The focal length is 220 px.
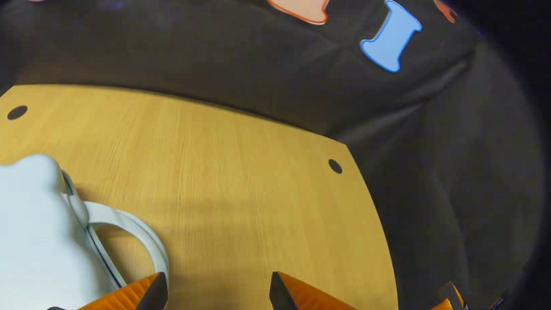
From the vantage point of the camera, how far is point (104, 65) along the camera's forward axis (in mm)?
334

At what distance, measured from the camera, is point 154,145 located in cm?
34.8

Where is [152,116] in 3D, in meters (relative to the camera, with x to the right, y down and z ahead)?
(-0.250, -0.101, 0.397)

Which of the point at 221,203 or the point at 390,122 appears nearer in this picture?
the point at 221,203

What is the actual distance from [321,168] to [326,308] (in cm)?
48.6

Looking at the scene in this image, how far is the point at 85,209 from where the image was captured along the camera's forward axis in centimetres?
15.0

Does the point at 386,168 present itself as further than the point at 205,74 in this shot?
Yes

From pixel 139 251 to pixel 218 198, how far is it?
16.3cm

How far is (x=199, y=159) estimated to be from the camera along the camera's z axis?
378 mm

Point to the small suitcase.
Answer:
(8, 247)

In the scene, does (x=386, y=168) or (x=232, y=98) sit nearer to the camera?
(x=232, y=98)

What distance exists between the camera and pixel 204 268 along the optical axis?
242 mm

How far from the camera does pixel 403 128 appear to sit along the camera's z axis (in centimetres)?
69.0

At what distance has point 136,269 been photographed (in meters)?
0.19

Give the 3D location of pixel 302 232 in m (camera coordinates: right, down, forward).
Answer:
(0.056, 0.161, 0.379)

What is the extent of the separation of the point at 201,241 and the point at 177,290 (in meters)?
0.09

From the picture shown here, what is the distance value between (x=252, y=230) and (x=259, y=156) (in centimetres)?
19.5

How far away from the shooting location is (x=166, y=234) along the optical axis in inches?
9.78
